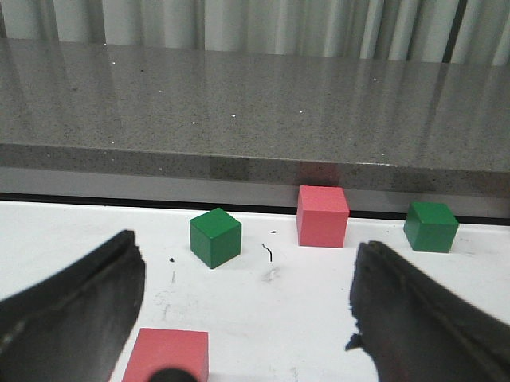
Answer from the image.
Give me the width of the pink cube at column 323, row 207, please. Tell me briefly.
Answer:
The real width of the pink cube at column 323, row 207 is roughly 6.4 cm.
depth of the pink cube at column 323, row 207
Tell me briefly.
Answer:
The pink cube at column 323, row 207 appears at a camera distance of 50.4 cm.
